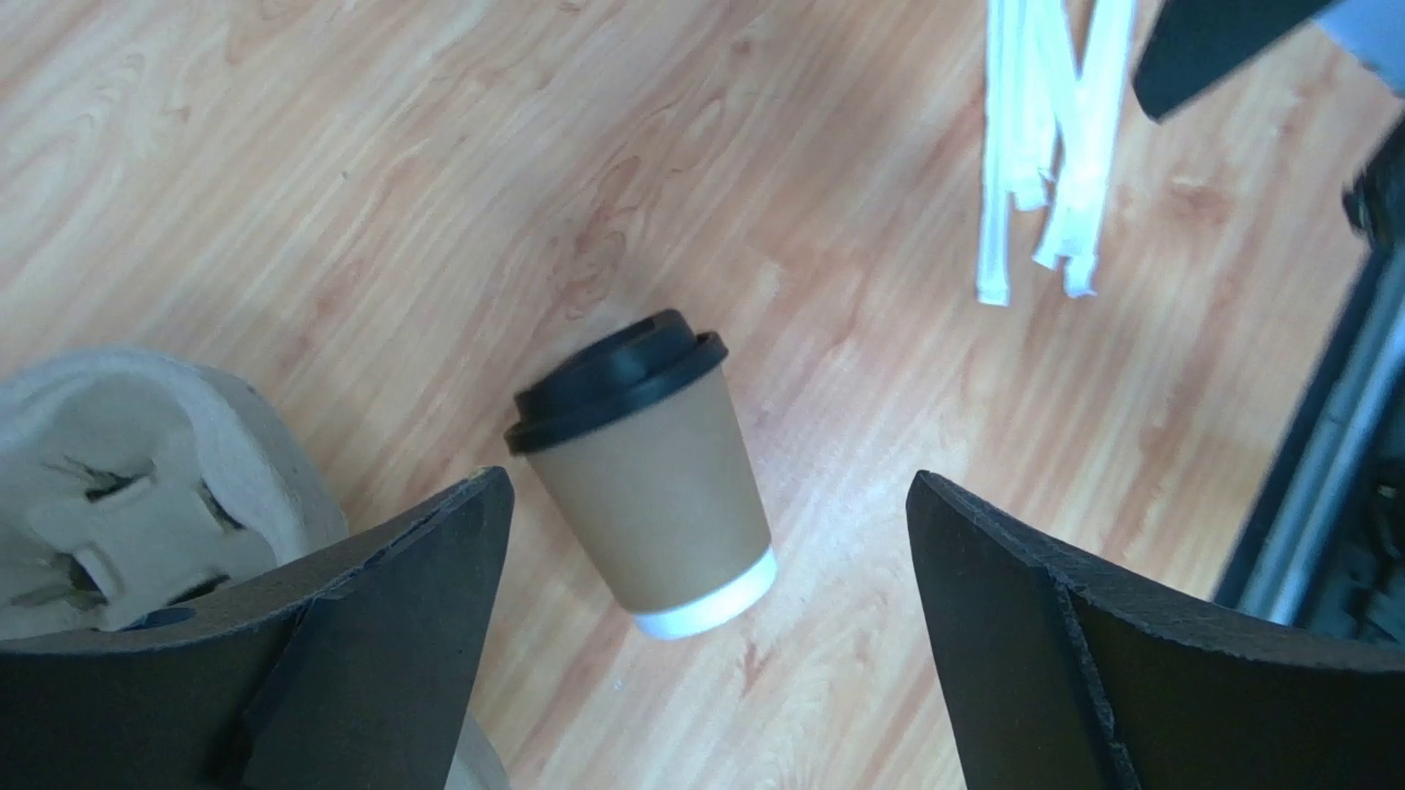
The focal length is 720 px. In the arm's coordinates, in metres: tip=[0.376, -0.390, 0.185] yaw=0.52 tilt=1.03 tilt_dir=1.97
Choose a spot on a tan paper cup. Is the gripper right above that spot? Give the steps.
Tan paper cup: at (627, 435)
Going straight down, the gripper lands at: (654, 497)
Gap right in the image ≈ -0.011 m
Gap up in the image ≈ 0.020 m
Image right, in the arm's axes = (cos(yaw), sin(yaw)) = (cos(0.52), sin(0.52)) = (0.868, 0.497)
Image up, in the arm's axes = (-sin(yaw), cos(yaw)) = (-0.497, 0.868)
Move = gap right * image right + gap up * image up = -0.011 * (0.868, 0.497) + 0.020 * (-0.497, 0.868) = (-0.019, 0.012) m
Goal = tip + move = (0.376, -0.390) + (-0.019, 0.012) = (0.357, -0.378) m
Length of the move = sqrt((-0.019)^2 + 0.012^2) = 0.022 m
Lined up (within 0.02 m)? 0.022 >= 0.02, so no
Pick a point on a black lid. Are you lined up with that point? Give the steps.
Black lid: at (637, 365)
Going straight down, the gripper lands at: (654, 497)
Gap right in the image ≈ -0.008 m
Gap up in the image ≈ 0.042 m
Image right, in the arm's axes = (cos(yaw), sin(yaw)) = (cos(0.52), sin(0.52)) = (0.868, 0.497)
Image up, in the arm's axes = (-sin(yaw), cos(yaw)) = (-0.497, 0.868)
Move = gap right * image right + gap up * image up = -0.008 * (0.868, 0.497) + 0.042 * (-0.497, 0.868) = (-0.028, 0.032) m
Goal = tip + move = (0.376, -0.390) + (-0.028, 0.032) = (0.348, -0.358) m
Length of the move = sqrt((-0.028)^2 + 0.032^2) = 0.043 m
Lined up (within 0.02 m)? 0.043 >= 0.02, so no
